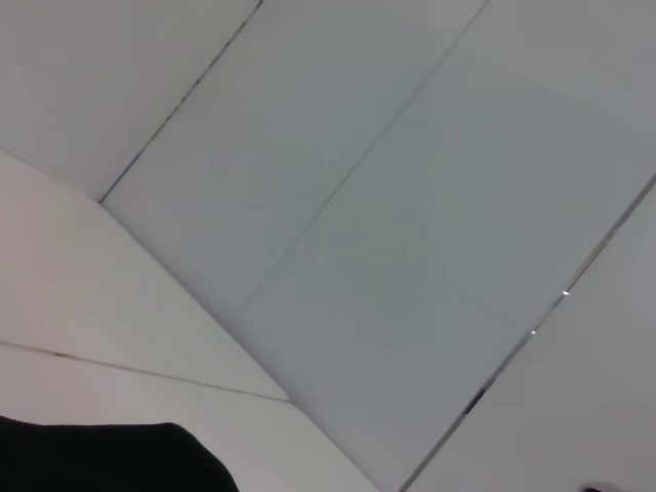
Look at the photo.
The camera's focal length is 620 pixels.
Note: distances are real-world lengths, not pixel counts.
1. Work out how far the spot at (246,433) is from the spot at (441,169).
49.3 centimeters
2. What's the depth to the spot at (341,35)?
107.8 centimeters
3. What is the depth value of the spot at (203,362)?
77.4 centimeters
